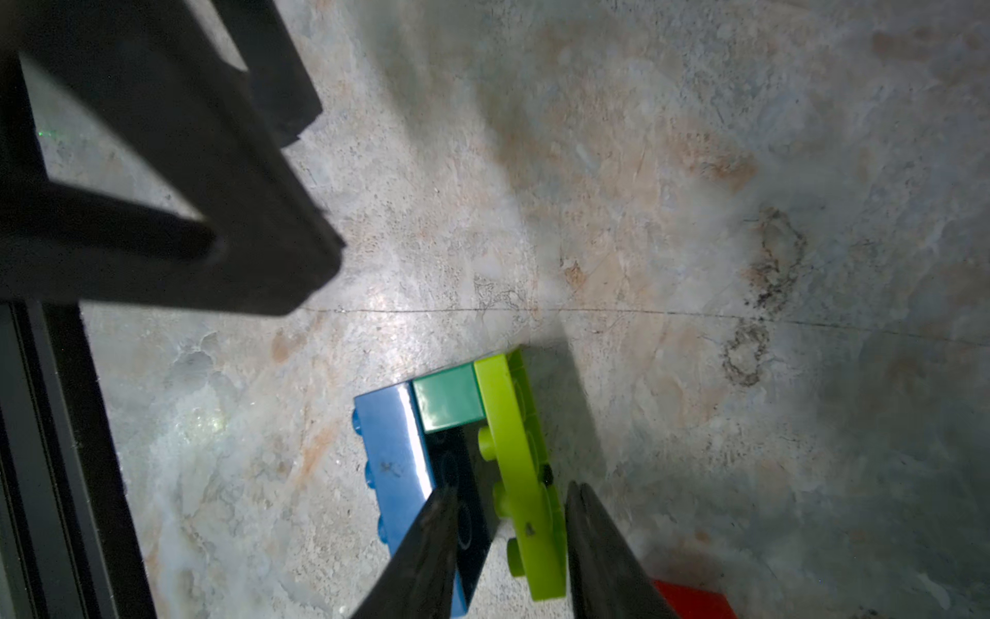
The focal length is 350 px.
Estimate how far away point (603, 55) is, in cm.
12.0
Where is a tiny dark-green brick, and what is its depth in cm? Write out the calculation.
Location: (448, 402)
Edge pixels: (417, 406), (480, 390)
Apparent size = sqrt((480 - 417)^2 + (406 - 390)^2) = 65 px
Physical size: about 2.0 cm
Distance = focal length * physical size / apparent size = 350 * 2.0 / 65 = 10.8 cm
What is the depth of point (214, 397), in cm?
14.5
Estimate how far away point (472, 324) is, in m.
0.127
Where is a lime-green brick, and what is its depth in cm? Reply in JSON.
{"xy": [522, 428], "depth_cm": 9.8}
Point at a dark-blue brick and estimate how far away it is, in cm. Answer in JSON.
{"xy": [388, 455], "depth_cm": 10.5}
